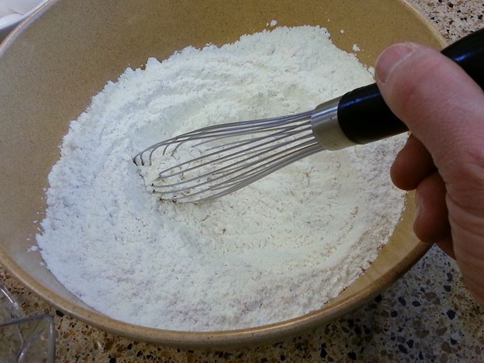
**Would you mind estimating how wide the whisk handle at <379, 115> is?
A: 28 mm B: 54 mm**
A

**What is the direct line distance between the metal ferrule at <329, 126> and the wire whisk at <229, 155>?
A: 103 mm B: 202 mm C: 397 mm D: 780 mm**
A

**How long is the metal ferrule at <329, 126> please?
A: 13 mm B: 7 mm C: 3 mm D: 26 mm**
D

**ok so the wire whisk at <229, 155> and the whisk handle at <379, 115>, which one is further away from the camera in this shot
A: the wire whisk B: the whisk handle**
A

